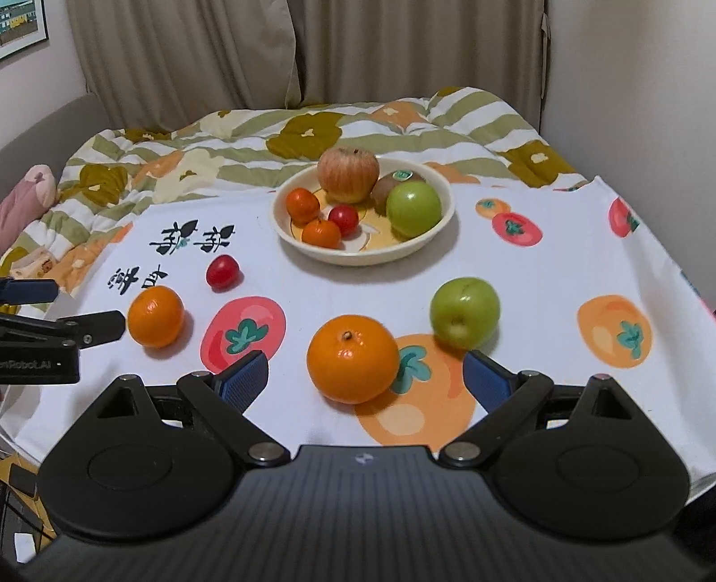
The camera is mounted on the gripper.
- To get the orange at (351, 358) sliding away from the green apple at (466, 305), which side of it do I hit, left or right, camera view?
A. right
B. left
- A
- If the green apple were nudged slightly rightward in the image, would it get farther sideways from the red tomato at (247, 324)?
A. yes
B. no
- A
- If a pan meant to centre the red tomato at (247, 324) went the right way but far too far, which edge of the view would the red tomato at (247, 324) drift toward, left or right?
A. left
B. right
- B
